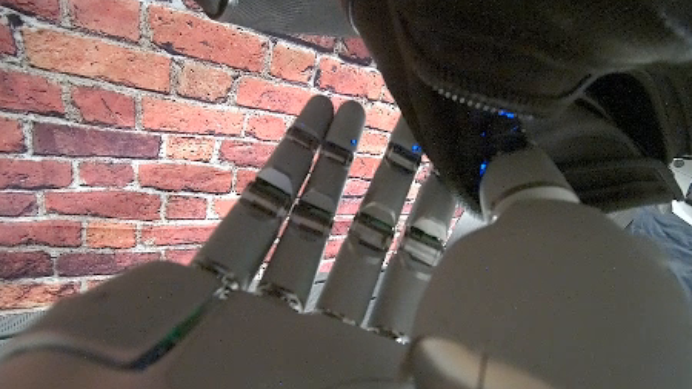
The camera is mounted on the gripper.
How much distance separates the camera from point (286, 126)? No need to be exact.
32 inches
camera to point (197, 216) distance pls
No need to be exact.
32 inches
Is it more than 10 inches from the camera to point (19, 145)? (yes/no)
Yes
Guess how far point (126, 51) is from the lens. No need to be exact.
24 inches
